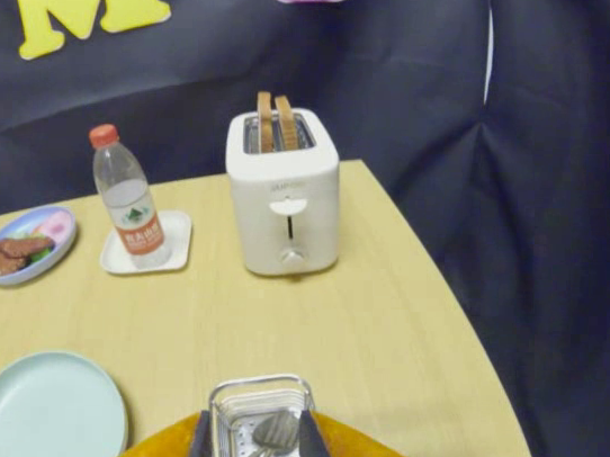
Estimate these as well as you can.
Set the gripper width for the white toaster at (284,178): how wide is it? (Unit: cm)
That'd be about 11.0 centimetres.
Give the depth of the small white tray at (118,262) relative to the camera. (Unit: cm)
51.4 centimetres, roughly.
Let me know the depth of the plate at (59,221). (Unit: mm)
About 603 millimetres from the camera.
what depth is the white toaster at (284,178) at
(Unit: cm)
34.5 centimetres or so.
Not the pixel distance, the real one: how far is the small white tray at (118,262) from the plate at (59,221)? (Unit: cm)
Somewhere around 20.7 centimetres.
